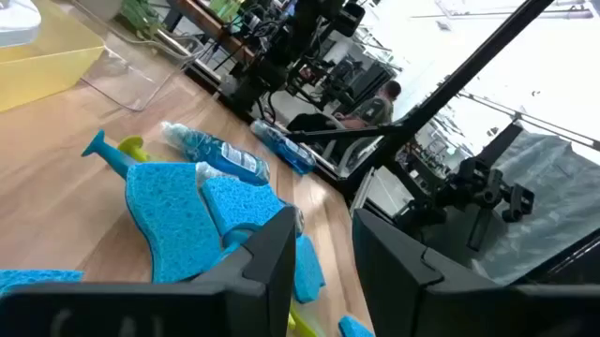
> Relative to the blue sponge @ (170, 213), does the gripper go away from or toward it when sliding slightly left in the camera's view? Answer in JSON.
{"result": "toward"}
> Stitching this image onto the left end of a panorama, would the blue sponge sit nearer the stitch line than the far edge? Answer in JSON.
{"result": "no"}
